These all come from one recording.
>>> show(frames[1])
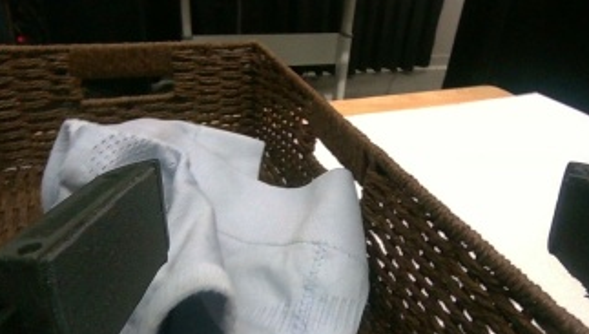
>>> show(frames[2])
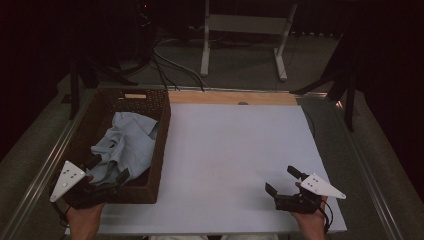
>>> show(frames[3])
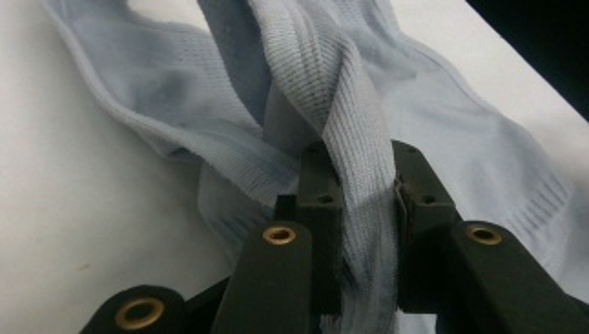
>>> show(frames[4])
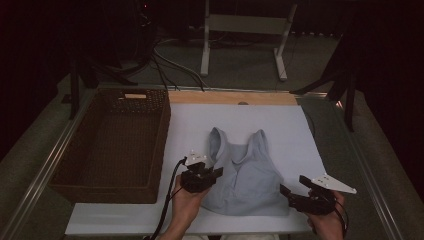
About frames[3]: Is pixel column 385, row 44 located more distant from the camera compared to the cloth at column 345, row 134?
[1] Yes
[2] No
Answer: [1]
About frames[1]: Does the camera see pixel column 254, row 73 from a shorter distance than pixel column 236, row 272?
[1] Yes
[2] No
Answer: [2]
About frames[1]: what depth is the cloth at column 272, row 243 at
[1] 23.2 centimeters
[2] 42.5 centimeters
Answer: [1]
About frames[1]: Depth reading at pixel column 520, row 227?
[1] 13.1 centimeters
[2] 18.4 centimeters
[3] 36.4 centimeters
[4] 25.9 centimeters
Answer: [3]
